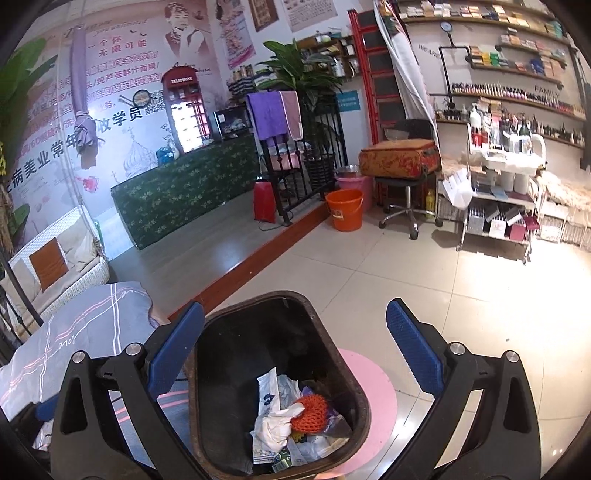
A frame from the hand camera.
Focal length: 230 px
Roughly how much farther back than point 440,324 is point 419,116? In cm, please.
Answer: The range offset of point 419,116 beyond point 440,324 is 49 centimeters.
I want to know how far point 434,219 is from point 269,126. In cm, please.
Answer: The direct distance between point 434,219 and point 269,126 works out to 139 centimeters.
Please report the distance between the lens and point 375,76. In cm, please.
Answer: From the viewpoint of this photo, point 375,76 is 139 centimeters away.
Point 434,219 vs point 200,383: how much deeper into the scene is the first? In cm, please.
Answer: The front-to-back separation from point 200,383 back to point 434,219 is 129 centimeters.
Camera-to-point 135,161 range? In cm, please.
Answer: Seen from the camera, point 135,161 lies at a depth of 206 centimeters.
how far away is point 269,126 from the camera in this shot
In cm, please.
Answer: Relative to the camera, point 269,126 sits at a depth of 135 centimeters.
